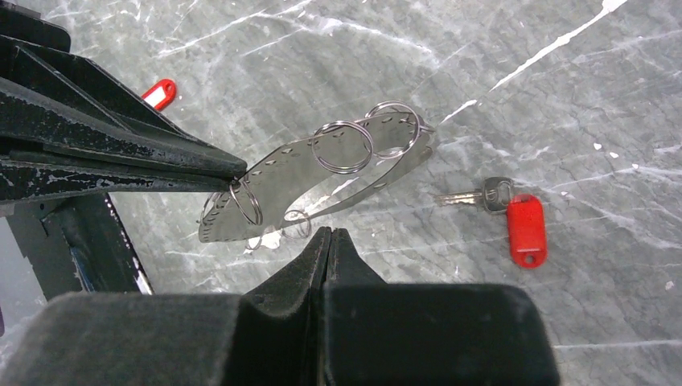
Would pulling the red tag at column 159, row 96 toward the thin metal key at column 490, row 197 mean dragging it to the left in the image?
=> no
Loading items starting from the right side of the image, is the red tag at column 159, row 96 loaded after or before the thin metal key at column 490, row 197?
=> after
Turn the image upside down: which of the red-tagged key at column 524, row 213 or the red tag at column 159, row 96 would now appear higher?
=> the red-tagged key
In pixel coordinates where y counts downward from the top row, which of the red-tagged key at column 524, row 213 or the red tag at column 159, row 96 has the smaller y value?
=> the red tag
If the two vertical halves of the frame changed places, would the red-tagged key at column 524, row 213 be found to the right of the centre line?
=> no
